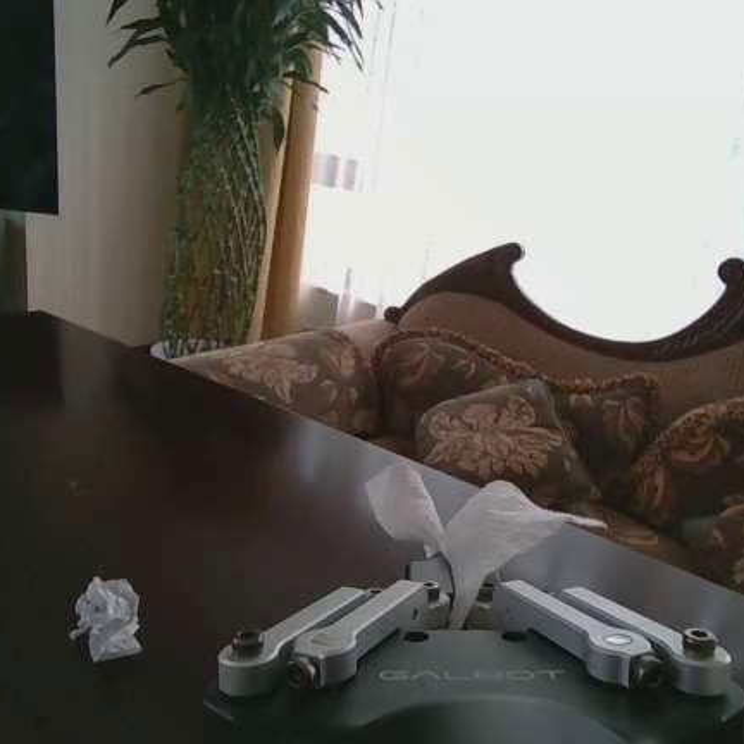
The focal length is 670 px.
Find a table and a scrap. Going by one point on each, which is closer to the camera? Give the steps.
Table: at (11, 467), depth ≈ 49.2 cm
Scrap: at (107, 617), depth ≈ 34.1 cm
Depths: 34.1 < 49.2
Closer: scrap
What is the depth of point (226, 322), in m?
2.281
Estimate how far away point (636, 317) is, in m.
2.206
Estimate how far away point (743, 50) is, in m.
1.889
